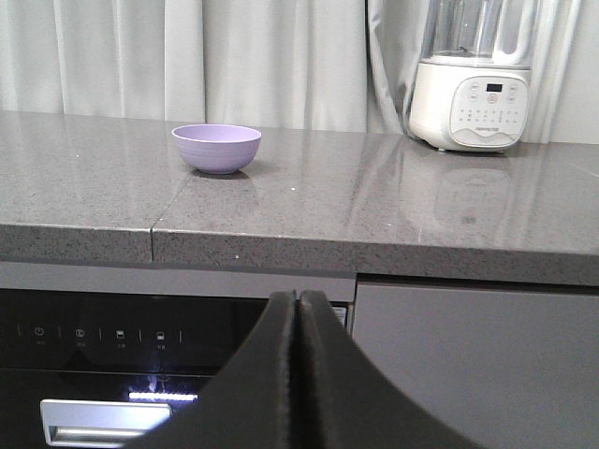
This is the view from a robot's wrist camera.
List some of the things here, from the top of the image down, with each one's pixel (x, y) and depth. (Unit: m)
- white curtain: [327, 65], 1.063 m
- white blender: [471, 92], 0.862 m
- purple bowl: [208, 148], 0.648 m
- black built-in oven: [78, 369], 0.572 m

